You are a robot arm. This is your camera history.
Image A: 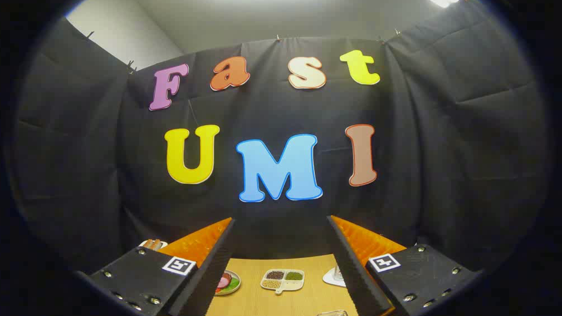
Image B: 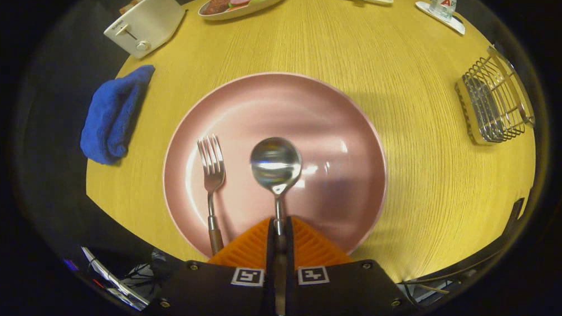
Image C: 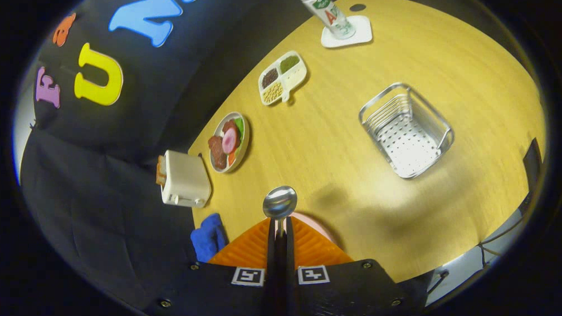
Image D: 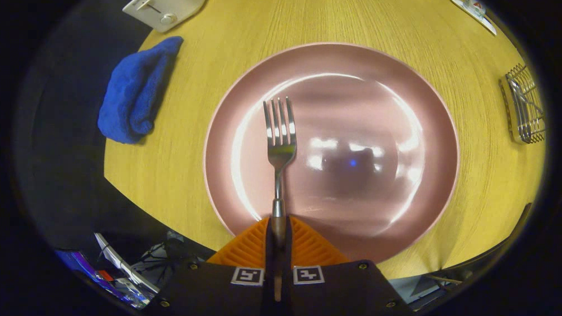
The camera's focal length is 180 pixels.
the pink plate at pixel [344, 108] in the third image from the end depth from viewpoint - 13.0cm
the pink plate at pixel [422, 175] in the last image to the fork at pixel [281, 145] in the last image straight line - 11.7cm
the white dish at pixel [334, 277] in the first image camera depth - 53.0cm
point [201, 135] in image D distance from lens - 18.3cm
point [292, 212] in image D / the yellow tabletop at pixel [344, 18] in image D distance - 24.2cm
